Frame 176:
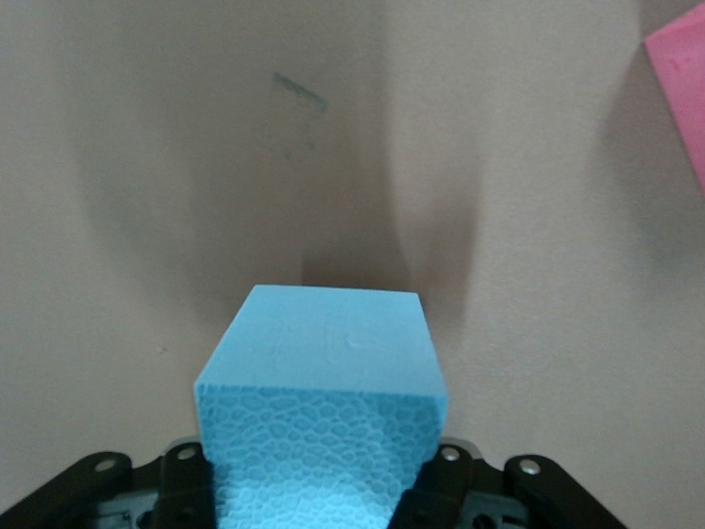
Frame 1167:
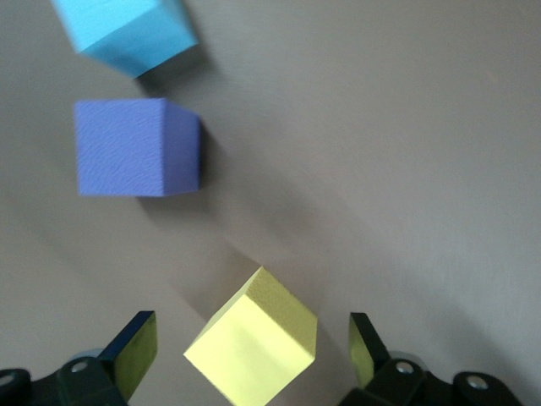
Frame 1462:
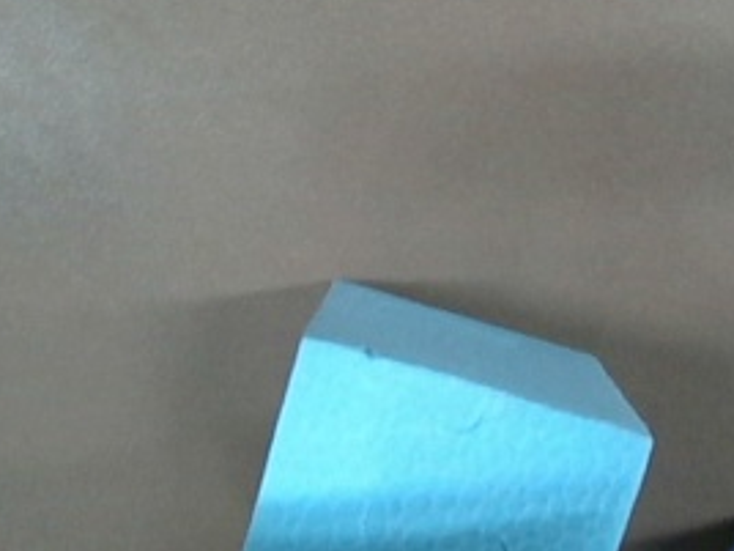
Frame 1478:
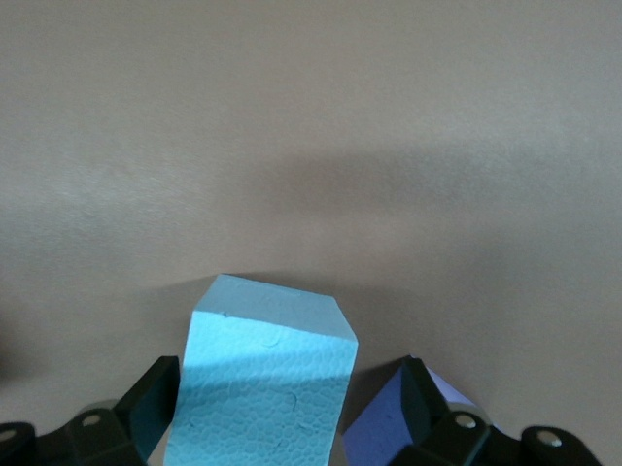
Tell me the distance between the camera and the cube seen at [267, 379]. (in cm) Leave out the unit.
13.3
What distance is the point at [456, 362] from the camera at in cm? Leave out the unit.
20.7
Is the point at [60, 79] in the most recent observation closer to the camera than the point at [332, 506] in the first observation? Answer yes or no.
No.
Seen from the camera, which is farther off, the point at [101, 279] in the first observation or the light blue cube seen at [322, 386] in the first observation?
point at [101, 279] in the first observation
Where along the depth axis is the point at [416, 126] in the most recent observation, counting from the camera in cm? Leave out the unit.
18.9
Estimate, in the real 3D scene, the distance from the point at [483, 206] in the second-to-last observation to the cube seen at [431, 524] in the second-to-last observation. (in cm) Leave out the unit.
7.8
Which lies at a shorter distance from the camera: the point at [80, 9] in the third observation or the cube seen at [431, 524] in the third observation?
cube seen at [431, 524] in the third observation
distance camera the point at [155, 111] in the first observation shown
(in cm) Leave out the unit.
14.8
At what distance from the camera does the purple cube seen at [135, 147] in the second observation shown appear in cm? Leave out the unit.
20.3
